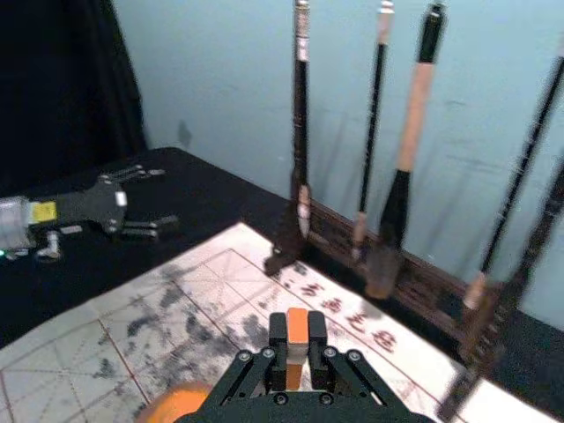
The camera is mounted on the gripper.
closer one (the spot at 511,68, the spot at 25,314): the spot at 511,68
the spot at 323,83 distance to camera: 0.476 metres
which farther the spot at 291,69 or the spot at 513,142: the spot at 291,69
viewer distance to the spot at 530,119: 0.323 metres
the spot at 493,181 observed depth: 0.366 metres
